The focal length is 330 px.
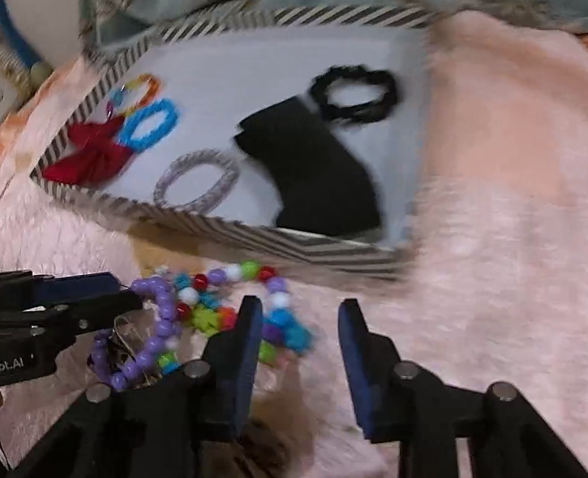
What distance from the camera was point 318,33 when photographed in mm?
265

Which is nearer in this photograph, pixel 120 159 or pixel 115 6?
pixel 120 159

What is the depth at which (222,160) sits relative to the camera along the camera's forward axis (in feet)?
0.711

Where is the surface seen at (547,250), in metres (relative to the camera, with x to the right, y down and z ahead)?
(0.131, 0.008, 0.133)

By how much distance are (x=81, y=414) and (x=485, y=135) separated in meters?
0.236

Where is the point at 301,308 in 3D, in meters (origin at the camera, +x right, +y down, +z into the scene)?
(0.003, 0.033, 0.156)

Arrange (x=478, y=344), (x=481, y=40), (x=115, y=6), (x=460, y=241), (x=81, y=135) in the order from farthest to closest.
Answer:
(x=115, y=6)
(x=81, y=135)
(x=481, y=40)
(x=460, y=241)
(x=478, y=344)

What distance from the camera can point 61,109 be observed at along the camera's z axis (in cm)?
38.7

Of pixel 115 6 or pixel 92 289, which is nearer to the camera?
pixel 92 289

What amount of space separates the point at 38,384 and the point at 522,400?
263 mm

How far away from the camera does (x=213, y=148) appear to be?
230mm

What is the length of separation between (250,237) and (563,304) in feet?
0.523

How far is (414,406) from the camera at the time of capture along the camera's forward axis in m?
0.065

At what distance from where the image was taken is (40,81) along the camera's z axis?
1.977 ft

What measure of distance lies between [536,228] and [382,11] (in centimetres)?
21.4

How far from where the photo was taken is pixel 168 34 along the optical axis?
1.024ft

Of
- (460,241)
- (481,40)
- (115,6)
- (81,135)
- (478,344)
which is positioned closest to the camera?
(478,344)

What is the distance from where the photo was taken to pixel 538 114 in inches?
6.93

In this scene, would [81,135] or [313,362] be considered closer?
[313,362]

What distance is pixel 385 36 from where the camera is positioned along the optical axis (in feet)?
0.798

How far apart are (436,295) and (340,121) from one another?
0.130 m

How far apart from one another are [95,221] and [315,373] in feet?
0.667

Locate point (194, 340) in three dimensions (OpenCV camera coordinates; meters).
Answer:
(-0.051, 0.053, 0.160)
